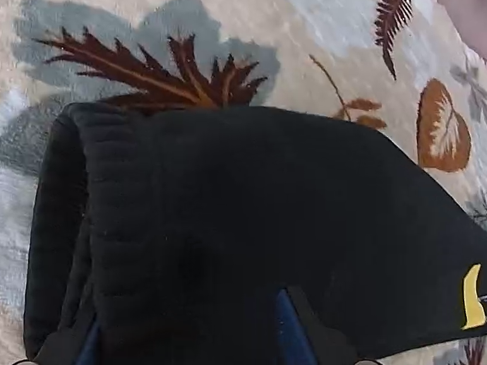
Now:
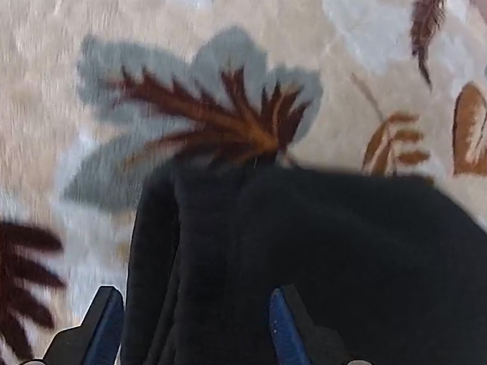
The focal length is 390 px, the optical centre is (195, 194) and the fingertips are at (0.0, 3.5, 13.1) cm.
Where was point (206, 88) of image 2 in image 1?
[152, 54]
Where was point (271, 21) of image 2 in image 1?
out of view
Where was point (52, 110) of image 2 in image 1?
out of view
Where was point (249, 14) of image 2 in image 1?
out of view
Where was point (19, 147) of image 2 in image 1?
out of view
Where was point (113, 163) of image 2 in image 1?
[42, 124]
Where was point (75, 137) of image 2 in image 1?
[4, 95]
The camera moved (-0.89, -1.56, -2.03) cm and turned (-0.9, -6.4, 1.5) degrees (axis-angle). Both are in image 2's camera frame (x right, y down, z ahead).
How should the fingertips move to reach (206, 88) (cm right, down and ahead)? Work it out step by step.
Same point in image 1: (152, 54)
Lens distortion: too large to triangulate
Depth ≈ 20.7 cm
Right of the camera ≈ 0.6 cm
Down from the camera ≈ -5.8 cm
Offset = (right, down, depth) - fingertips = (0.6, -5.8, 20.7) - (0.0, 3.5, 13.1) = (0.6, -9.3, 7.6) cm
Is that point where the fingertips would close? no
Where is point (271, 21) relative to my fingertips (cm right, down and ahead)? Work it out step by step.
Same point in image 1: out of view, so can't triangulate
Depth ≈ 23.7 cm
Right of the camera ≈ 5.0 cm
Down from the camera ≈ -11.5 cm
Offset = (right, down, depth) - fingertips = (5.0, -11.5, 23.7) - (0.0, 3.5, 13.1) = (5.0, -15.0, 10.6) cm
Is that point where the fingertips would close? no
